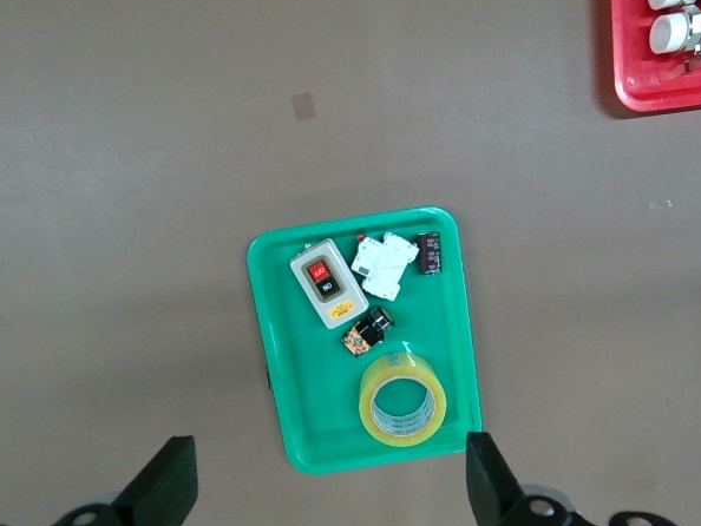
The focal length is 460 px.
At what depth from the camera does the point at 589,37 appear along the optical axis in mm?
550

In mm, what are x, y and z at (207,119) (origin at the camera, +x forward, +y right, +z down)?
(567, -176, -176)

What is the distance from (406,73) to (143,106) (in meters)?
0.324

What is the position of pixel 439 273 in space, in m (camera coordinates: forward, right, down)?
(0.583, 0.114, 0.013)

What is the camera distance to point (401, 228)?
1.885ft

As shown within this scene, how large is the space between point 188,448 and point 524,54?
1.896 feet

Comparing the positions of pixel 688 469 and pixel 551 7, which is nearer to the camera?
pixel 551 7

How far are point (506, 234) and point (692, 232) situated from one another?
247mm

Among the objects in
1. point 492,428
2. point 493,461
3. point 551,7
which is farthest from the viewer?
point 492,428

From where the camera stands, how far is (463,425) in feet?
2.009

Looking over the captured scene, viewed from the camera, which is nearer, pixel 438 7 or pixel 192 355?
pixel 438 7

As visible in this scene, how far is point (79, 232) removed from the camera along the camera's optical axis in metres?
0.590

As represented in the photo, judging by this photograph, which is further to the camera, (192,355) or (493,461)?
(192,355)

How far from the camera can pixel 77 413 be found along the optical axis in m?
0.628

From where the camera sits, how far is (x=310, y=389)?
2.030 ft

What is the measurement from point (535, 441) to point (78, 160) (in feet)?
2.334

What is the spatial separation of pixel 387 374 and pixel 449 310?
11.7 cm

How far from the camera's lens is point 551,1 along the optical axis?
21.41 inches

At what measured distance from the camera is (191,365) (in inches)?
24.25

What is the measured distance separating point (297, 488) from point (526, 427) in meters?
0.335

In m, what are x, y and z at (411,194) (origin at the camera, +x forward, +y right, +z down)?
(0.580, 0.077, -0.087)

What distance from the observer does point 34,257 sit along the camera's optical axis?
59.5 centimetres

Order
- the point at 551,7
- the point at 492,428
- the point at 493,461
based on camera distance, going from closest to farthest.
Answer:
the point at 493,461
the point at 551,7
the point at 492,428
